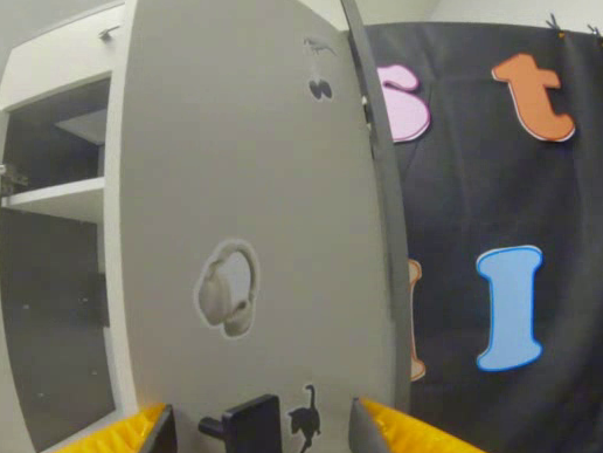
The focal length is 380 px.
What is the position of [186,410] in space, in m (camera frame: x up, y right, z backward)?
(-0.093, -0.050, -0.143)

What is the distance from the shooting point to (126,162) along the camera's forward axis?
14.2cm

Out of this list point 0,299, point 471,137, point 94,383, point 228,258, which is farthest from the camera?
point 471,137

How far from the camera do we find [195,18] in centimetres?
19.1

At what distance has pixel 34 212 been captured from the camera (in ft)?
1.600

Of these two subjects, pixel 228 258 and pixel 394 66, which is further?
pixel 394 66

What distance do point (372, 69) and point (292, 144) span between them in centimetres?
20.2

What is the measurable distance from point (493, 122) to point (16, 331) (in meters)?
1.054

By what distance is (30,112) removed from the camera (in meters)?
0.460

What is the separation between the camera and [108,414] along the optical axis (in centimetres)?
59.1

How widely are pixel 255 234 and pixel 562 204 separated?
31.53 inches

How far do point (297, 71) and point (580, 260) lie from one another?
0.772m

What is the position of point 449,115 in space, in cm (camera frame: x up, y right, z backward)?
(30.8, 36.4, -83.0)

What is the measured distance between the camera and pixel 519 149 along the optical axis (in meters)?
0.755

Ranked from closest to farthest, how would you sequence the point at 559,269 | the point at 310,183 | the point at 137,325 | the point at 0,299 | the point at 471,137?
1. the point at 137,325
2. the point at 310,183
3. the point at 0,299
4. the point at 559,269
5. the point at 471,137

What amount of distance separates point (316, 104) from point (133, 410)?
0.265 meters

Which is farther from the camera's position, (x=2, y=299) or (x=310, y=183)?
(x=2, y=299)

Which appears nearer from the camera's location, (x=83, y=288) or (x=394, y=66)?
(x=83, y=288)

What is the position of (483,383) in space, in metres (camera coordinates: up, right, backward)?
(-0.389, 0.427, -0.715)

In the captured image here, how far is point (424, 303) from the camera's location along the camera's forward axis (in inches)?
31.18

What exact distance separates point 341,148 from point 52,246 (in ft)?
1.692

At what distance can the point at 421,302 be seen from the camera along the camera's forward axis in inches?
31.32

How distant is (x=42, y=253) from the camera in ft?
1.651
